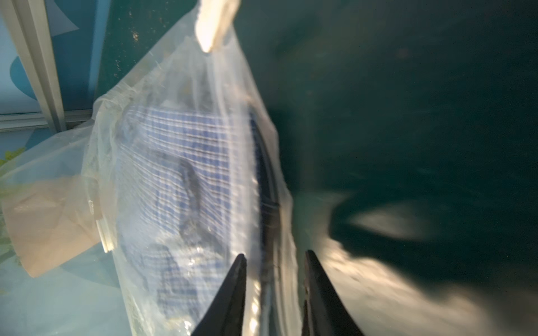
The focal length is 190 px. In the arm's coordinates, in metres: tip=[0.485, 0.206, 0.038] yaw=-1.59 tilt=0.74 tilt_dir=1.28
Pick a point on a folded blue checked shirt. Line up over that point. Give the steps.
Folded blue checked shirt: pixel (186, 146)
Going straight down, the gripper lands at: (301, 248)
Offset right in the image: about -0.066 m
Offset up in the image: about 0.053 m
Image right, in the arm's axes = (cos(yaw), sin(yaw)) = (cos(-1.59), sin(-1.59)) = (-0.019, -1.000)
Image up, in the arm's axes = (-sin(yaw), cos(yaw)) = (1.000, -0.019)
Move = offset right * image right + offset up * image up = -0.066 * (-0.019, -1.000) + 0.053 * (1.000, -0.019) = (0.054, 0.065) m
Target = tip + move = (0.485, 0.206) + (0.054, 0.065) = (0.539, 0.271) m
Length of the move = sqrt(0.054^2 + 0.065^2) = 0.085 m
Already lined up (within 0.02 m)? 0.085 >= 0.02, so no
